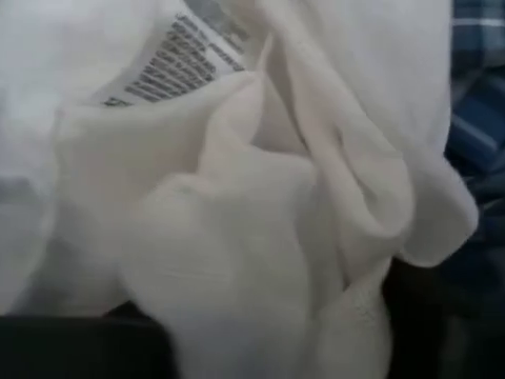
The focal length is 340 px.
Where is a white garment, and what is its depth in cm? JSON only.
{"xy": [249, 190], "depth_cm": 8.1}
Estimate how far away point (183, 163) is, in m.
0.105
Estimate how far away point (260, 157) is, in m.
0.087
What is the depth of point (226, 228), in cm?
7.7
